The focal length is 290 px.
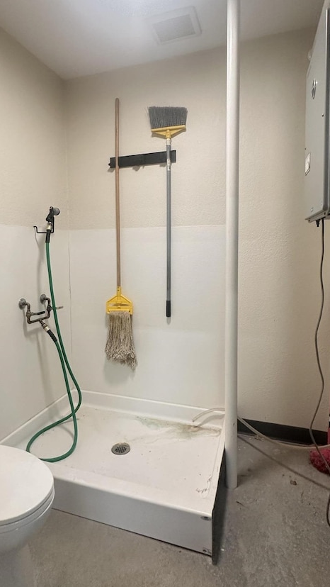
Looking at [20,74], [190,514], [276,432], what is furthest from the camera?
[276,432]

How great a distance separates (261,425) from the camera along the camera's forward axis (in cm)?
190

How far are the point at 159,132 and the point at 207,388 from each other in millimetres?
1628

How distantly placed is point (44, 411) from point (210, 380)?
1.06 metres

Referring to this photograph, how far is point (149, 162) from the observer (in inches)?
69.6

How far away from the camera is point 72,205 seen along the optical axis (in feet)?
6.46

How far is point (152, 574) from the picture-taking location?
1.14 metres

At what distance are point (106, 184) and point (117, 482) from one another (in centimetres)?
166

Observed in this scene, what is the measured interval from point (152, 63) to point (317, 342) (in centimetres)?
195

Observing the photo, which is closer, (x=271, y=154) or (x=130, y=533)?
(x=130, y=533)

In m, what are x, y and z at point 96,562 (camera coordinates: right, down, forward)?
(-0.26, 1.00, 1.18)

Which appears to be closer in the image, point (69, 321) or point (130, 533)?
point (130, 533)

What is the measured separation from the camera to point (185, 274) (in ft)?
6.01

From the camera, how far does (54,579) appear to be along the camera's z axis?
111 centimetres

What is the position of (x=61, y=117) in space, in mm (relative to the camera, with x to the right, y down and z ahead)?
(-720, -1229, 1864)

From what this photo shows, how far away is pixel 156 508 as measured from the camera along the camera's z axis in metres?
1.25

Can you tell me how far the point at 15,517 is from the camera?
85 cm

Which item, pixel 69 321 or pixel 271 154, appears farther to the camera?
pixel 69 321

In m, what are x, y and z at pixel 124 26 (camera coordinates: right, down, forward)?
(-0.21, -1.41, 1.39)

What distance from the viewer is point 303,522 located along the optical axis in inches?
54.0

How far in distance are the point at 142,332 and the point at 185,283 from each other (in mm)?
443

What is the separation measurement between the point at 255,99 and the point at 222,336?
1395 millimetres

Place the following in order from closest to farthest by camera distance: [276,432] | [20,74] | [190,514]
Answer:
[190,514] → [20,74] → [276,432]
